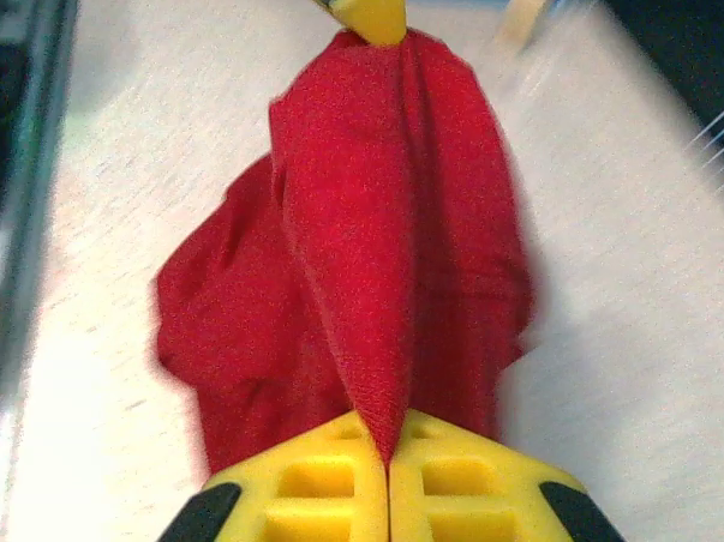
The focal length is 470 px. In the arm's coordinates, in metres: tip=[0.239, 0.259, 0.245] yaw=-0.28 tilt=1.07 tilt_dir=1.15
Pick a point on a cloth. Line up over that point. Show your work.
Cloth: at (353, 277)
Where the gripper would land: (388, 433)
Gap right in the picture ≈ -0.008 m
Gap up in the picture ≈ 0.033 m
Picture right, in the arm's axes = (cos(yaw), sin(yaw)) = (cos(-0.28), sin(-0.28)) = (0.961, -0.276)
Picture up, in the arm's axes = (-sin(yaw), cos(yaw)) = (0.276, 0.961)
Move = gap right × picture right + gap up × picture up = -0.008 × (0.961, -0.276) + 0.033 × (0.276, 0.961) = (0.001, 0.034) m
New position = tip + move = (0.239, 0.259) + (0.001, 0.034) = (0.240, 0.293) m
Distance to move = √(0.001² + 0.034²) = 0.034 m
Lined up already (within 0.02 m)? 0.034 ≥ 0.02, so no
